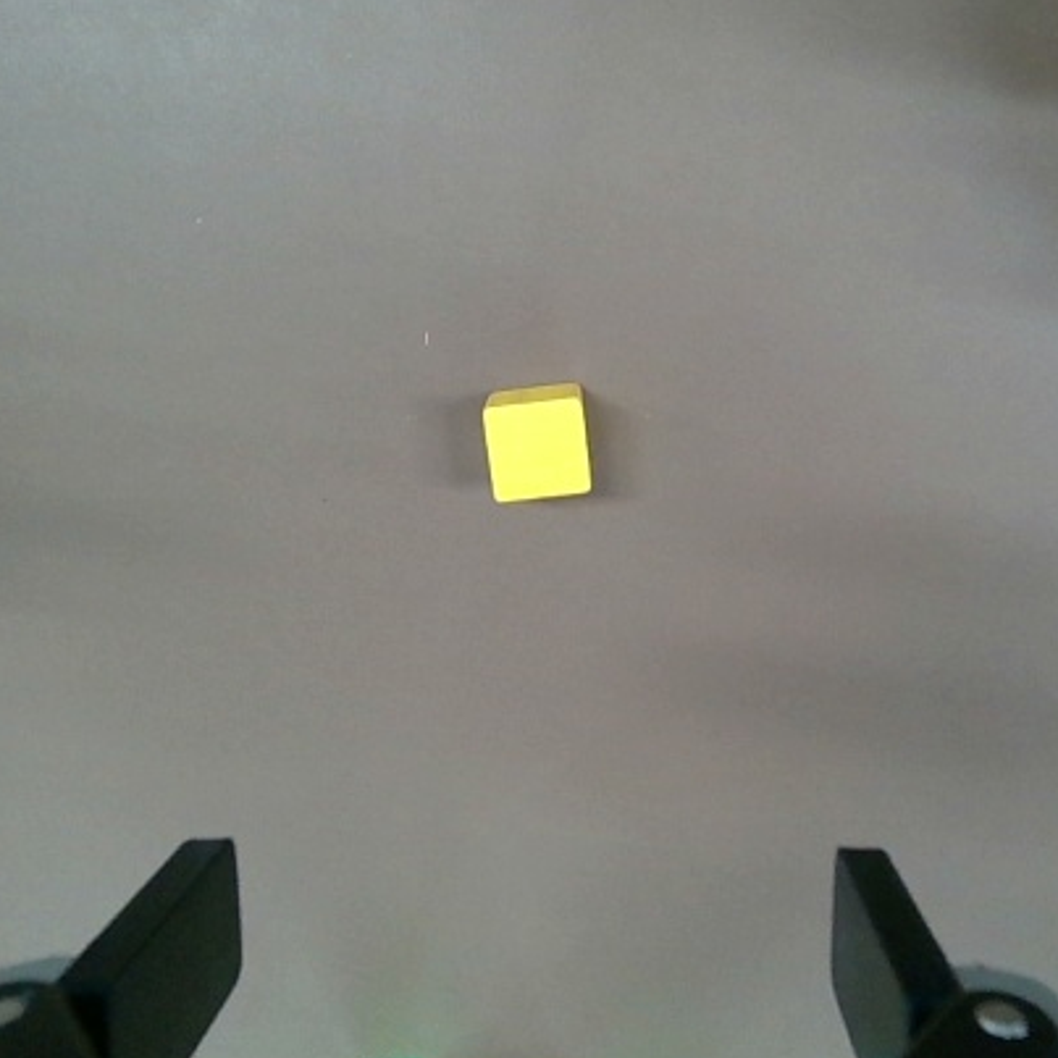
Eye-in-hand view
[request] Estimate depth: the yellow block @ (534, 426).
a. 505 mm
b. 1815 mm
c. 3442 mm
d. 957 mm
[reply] a.
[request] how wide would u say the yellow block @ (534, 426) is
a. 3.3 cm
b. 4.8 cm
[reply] b.
